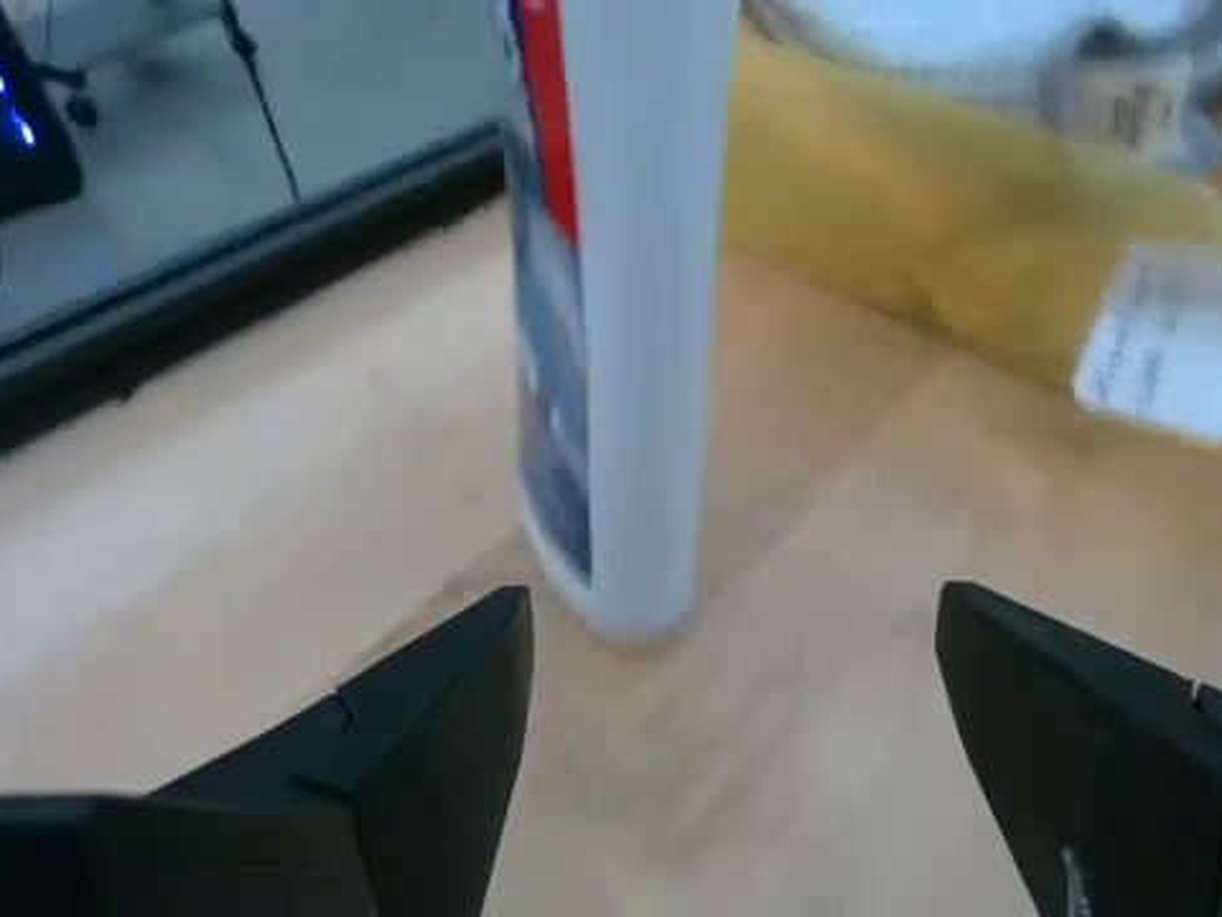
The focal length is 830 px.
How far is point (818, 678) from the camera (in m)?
0.168
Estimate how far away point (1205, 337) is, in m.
0.178
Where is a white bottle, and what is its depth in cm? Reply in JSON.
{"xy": [622, 62], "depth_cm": 8.8}
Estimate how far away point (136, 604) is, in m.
0.177
